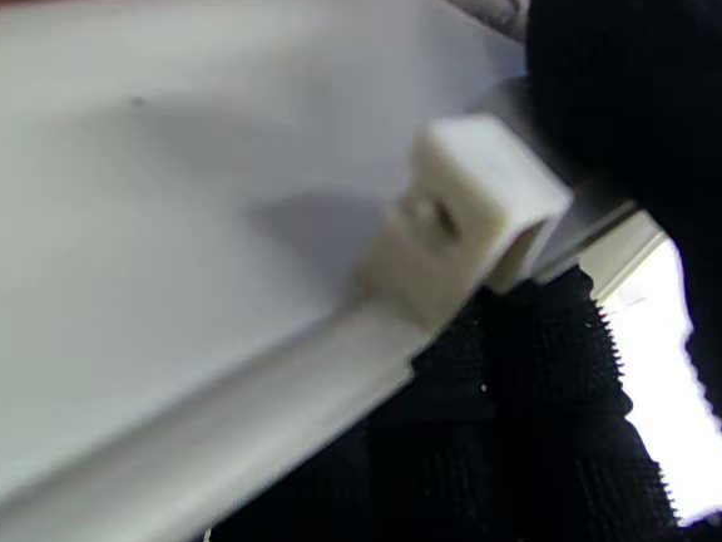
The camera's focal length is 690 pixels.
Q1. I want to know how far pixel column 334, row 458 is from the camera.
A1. From the viewpoint of this photo, pixel column 334, row 458 is 9 cm away.

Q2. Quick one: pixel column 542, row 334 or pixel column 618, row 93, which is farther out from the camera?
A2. For pixel column 618, row 93 versus pixel column 542, row 334, the deeper object is pixel column 542, row 334.

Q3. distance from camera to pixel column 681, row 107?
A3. Pixel column 681, row 107 has a depth from the camera of 7 cm.

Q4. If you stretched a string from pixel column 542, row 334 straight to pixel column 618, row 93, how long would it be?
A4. The real-world distance between pixel column 542, row 334 and pixel column 618, row 93 is approximately 4 cm.

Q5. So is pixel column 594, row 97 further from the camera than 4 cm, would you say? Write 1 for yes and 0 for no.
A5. 1

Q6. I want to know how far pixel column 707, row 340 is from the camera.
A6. Along the camera's viewing axis, pixel column 707, row 340 is 7 cm out.

